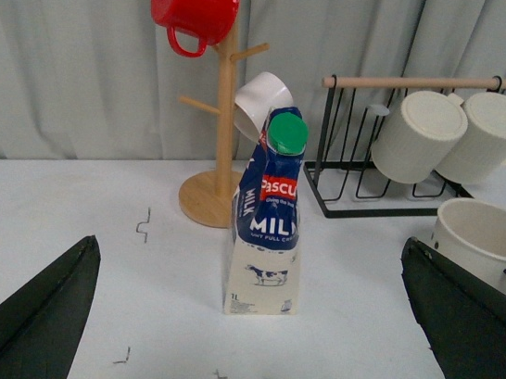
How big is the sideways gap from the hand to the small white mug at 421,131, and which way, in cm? 23.1 right
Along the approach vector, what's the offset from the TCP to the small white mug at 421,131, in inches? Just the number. 11.8
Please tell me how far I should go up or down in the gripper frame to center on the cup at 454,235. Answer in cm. 17.1 down
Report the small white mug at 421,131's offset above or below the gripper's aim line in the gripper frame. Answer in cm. 10.8 down
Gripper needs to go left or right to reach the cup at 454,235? right
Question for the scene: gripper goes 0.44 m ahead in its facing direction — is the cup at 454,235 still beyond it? Nope.
